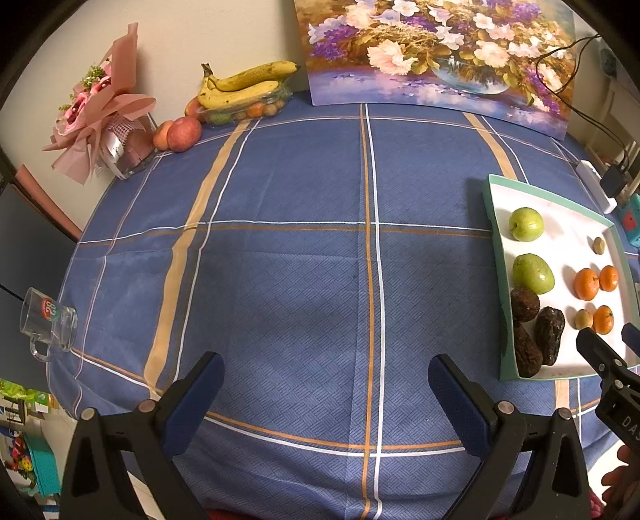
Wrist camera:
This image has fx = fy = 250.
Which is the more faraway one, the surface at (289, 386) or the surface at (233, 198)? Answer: surface at (233, 198)
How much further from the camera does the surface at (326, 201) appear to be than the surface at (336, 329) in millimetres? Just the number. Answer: 59
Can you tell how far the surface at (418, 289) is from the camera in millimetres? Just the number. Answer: 210
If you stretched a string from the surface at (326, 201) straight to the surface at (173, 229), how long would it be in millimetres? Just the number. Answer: 211
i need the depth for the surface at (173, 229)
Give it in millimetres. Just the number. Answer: 286
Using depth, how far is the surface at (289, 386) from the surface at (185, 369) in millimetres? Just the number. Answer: 110
